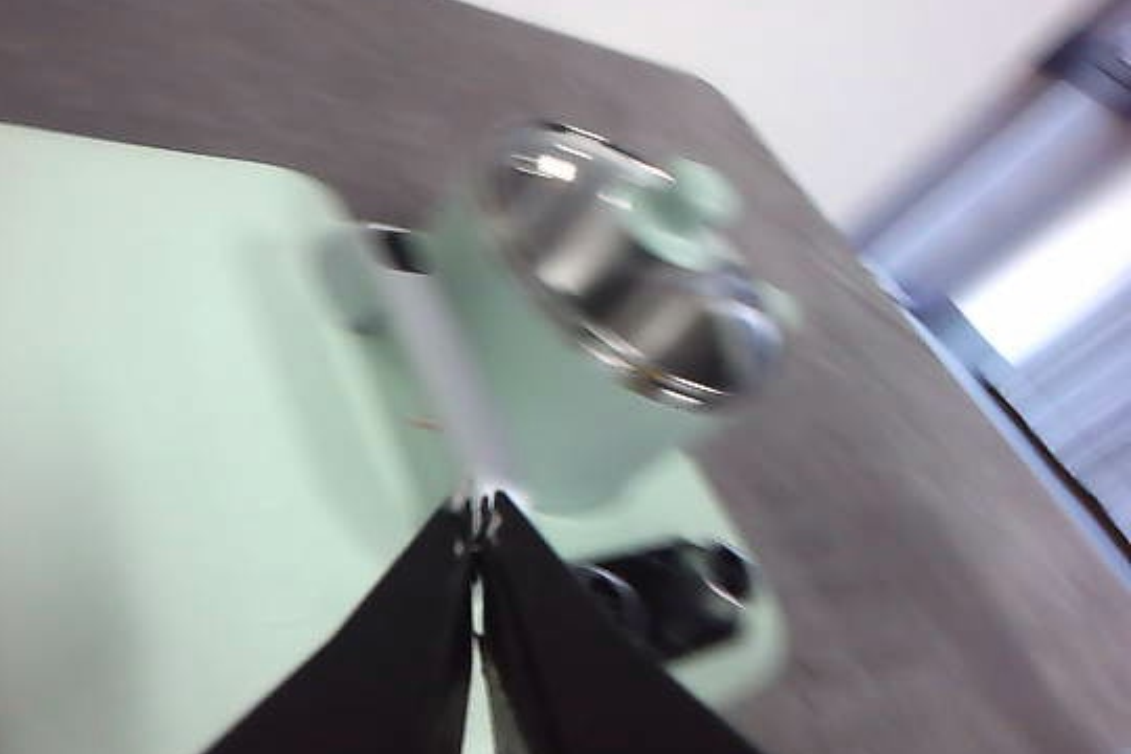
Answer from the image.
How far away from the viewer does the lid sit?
~37.5cm.
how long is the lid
~14.8cm.
